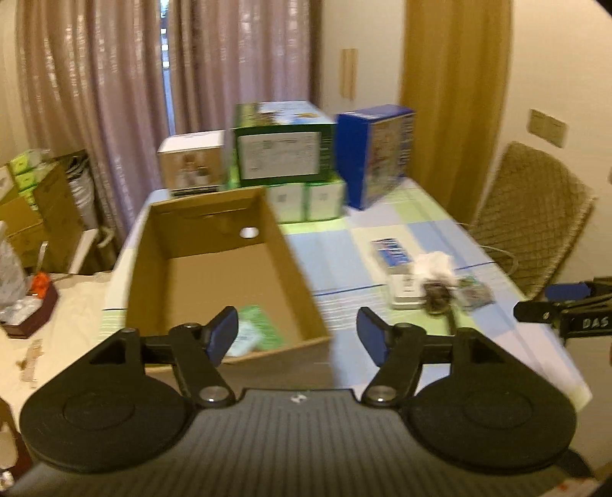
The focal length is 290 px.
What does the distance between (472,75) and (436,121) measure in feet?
0.78

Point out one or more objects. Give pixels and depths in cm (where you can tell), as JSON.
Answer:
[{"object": "curtains", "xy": [238, 76], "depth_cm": 127.7}, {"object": "cardboard box", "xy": [291, 267]}, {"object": "table", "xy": [440, 237], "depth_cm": 60.6}]

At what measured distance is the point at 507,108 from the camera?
0.79m

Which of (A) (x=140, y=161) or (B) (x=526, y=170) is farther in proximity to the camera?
(A) (x=140, y=161)

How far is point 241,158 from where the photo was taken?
532 millimetres

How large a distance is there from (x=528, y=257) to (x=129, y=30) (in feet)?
6.67

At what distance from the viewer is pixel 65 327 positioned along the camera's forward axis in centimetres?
65.3

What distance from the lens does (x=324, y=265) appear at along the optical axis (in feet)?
1.75

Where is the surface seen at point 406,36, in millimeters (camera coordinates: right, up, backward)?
(309, 590, -620)

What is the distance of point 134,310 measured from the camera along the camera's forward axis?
29.3 cm

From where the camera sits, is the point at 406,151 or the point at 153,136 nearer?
the point at 406,151

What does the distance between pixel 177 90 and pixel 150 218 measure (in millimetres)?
1130

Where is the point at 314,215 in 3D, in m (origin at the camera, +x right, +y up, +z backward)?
(0.036, 0.059, -0.639)

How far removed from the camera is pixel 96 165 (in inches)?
50.44

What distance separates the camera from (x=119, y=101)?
117.5cm

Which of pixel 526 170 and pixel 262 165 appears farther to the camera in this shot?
pixel 526 170

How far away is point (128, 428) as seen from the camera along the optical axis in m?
0.04

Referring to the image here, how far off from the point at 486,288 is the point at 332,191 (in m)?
0.38
